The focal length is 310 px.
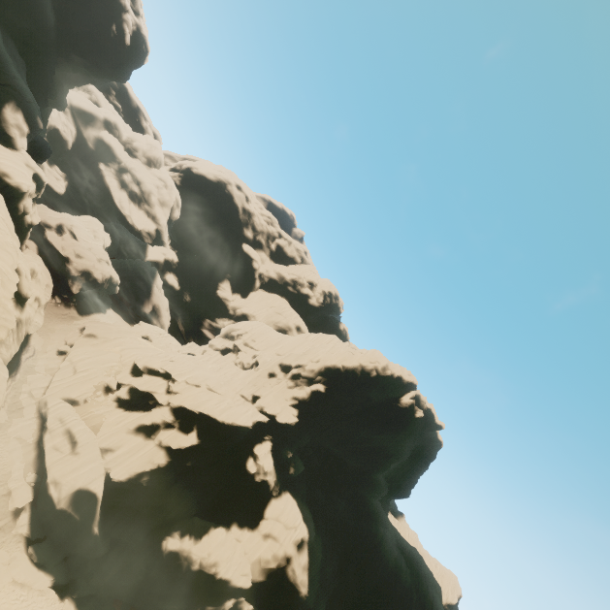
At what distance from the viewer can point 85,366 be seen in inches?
1523

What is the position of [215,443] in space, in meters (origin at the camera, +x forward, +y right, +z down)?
(35.83, -10.32, 16.04)

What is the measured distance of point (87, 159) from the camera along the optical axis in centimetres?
7228

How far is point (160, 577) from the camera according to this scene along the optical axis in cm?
2967

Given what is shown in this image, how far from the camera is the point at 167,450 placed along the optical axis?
33.4 metres

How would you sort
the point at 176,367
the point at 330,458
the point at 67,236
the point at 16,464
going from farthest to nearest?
the point at 67,236 > the point at 330,458 > the point at 176,367 > the point at 16,464

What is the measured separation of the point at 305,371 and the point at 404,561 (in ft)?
112

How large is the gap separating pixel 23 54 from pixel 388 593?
89.0m

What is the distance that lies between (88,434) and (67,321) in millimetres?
23333

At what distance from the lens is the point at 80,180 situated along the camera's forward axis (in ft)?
232

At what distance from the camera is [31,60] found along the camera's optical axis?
42.4 m

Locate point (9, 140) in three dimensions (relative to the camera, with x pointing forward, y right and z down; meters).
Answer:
(34.72, -33.13, -18.46)

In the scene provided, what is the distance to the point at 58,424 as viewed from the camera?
31.9 metres

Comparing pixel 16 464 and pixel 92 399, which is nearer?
pixel 16 464

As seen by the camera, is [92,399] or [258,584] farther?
[92,399]

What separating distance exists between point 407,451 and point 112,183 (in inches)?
3229

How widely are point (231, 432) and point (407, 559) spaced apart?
3965 cm

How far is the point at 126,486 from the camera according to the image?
3113 centimetres

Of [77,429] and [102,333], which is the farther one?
[102,333]

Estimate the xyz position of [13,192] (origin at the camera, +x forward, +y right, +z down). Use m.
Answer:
(32.06, -30.19, -11.63)

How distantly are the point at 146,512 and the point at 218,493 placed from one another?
749cm

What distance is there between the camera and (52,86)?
47.1m

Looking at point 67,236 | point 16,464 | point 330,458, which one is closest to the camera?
point 16,464
